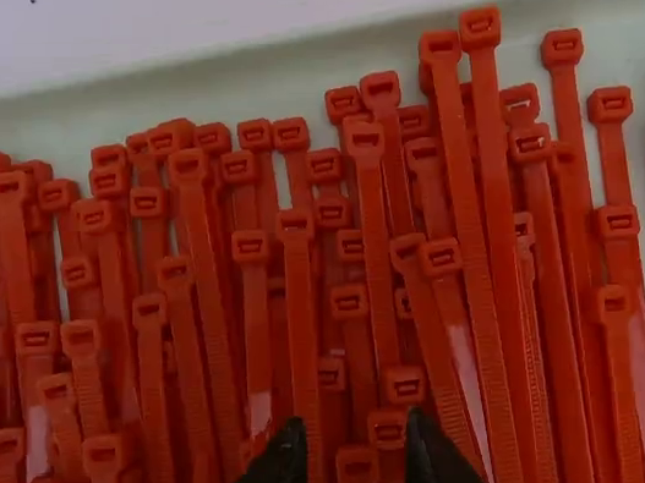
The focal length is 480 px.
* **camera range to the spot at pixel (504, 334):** 4.1 inches
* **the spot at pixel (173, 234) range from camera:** 5.1 inches
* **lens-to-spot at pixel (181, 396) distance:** 4.6 inches
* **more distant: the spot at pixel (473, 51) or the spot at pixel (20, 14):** The spot at pixel (20, 14)
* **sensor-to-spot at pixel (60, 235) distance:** 5.3 inches
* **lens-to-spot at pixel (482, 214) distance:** 4.3 inches
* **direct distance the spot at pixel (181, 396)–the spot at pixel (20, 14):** 5.2 inches
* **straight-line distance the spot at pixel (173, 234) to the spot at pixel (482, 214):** 3.1 inches
